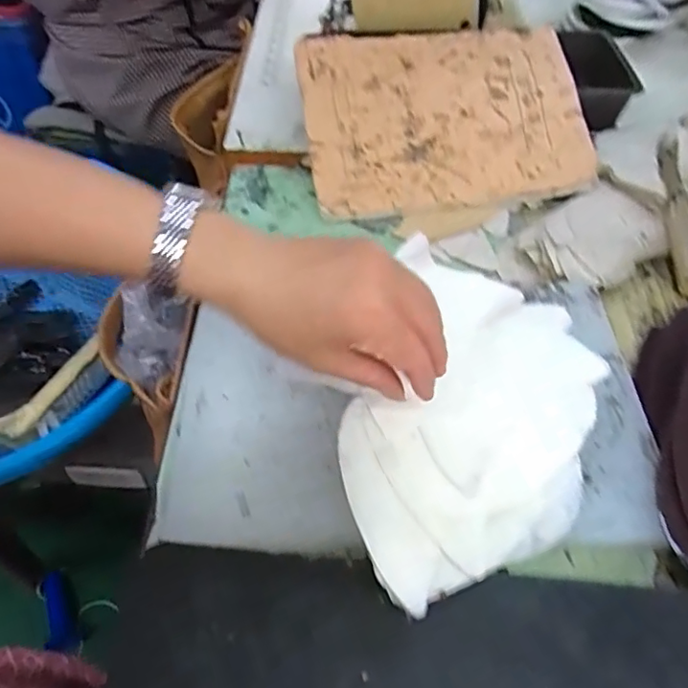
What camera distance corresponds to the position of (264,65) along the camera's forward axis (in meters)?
0.636

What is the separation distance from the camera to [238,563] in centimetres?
29.5

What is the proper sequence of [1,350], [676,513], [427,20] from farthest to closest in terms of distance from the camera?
[1,350], [427,20], [676,513]

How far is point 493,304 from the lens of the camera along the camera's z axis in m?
0.386

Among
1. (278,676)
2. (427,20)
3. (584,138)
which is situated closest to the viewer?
(278,676)

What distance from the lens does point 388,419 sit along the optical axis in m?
0.332

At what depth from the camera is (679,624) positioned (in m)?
0.288

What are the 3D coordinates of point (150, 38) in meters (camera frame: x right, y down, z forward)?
(-0.289, -0.457, 0.846)

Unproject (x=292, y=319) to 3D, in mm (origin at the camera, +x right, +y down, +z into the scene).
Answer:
(-23, -11, 257)

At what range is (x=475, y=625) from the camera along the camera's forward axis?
28.0cm

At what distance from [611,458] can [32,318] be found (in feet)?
2.269

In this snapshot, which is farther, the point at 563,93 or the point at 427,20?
the point at 427,20

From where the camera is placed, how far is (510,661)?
274 millimetres

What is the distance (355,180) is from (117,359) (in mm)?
256

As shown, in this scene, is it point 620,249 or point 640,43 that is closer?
point 620,249

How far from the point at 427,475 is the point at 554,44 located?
1.395 ft

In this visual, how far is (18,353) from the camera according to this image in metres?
0.669

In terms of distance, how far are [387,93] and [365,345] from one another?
0.335 meters

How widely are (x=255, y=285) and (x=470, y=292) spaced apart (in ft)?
0.598

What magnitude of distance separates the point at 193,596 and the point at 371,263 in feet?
0.613

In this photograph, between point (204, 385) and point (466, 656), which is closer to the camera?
point (466, 656)

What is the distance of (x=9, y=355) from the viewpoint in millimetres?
659

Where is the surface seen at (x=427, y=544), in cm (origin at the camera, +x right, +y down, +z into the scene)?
(4.4, 10.4, 29.4)
